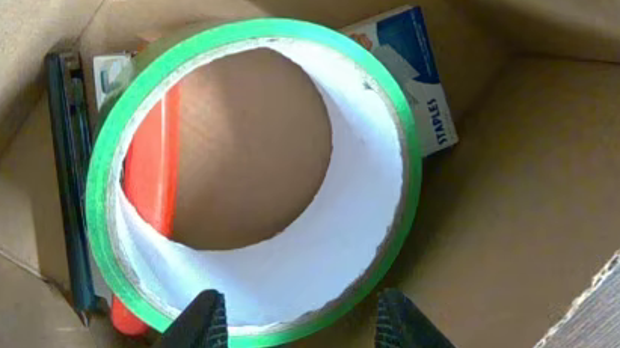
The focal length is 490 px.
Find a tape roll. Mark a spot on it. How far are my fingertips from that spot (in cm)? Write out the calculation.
Where the fingertips would meet: at (302, 314), depth ≈ 9.5 cm
Tape roll: at (294, 277), depth ≈ 15.9 cm
Ahead = object depth - fingertip depth = 15.9 - 9.5 = 6.4 cm
Right of the fingertips ≈ -0.3 cm
Down from the fingertips ≈ 1.1 cm
Straight-line distance = sqrt(ahead^2 + right^2 + down^2) = sqrt(6.4^2 + (-0.3)^2 + 1.1^2) = 6.5 cm
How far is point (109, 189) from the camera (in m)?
0.116
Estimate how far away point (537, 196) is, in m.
0.125
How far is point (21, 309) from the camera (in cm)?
17.1
